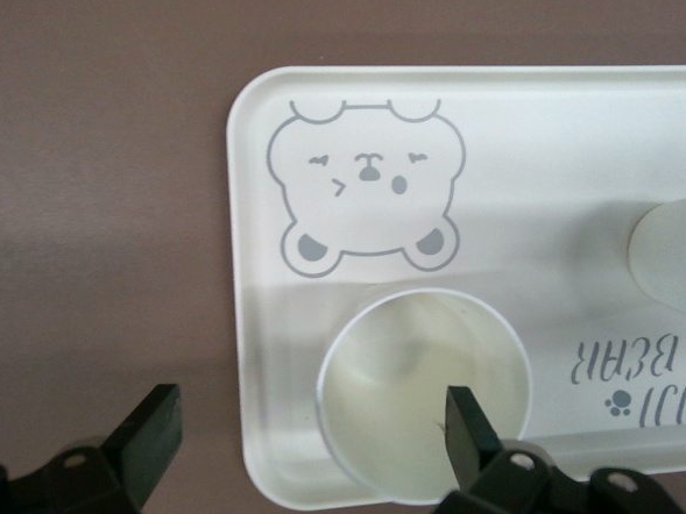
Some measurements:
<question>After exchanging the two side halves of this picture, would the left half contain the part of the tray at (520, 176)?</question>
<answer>Yes.</answer>
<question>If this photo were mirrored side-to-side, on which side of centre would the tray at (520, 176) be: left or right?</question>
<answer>Left.</answer>
